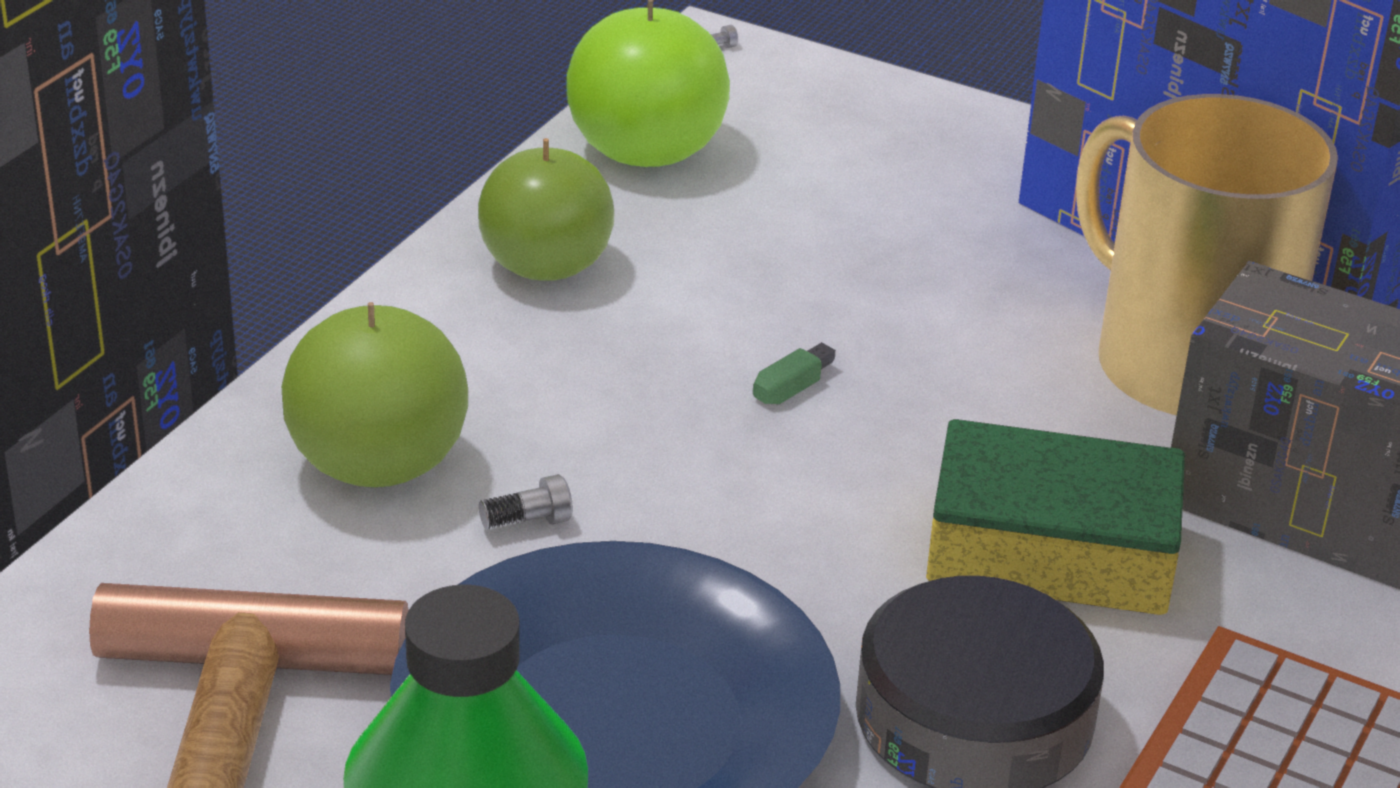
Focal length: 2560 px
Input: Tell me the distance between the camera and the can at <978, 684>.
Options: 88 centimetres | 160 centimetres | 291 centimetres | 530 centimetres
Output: 88 centimetres
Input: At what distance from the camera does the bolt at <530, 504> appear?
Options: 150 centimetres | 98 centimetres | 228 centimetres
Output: 98 centimetres
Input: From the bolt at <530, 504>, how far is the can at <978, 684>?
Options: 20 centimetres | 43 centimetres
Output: 20 centimetres
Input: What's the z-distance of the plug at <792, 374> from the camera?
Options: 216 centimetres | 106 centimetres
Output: 106 centimetres
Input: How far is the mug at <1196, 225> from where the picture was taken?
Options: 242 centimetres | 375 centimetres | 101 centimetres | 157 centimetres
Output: 101 centimetres
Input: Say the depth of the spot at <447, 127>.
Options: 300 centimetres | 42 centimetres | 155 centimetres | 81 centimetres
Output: 300 centimetres
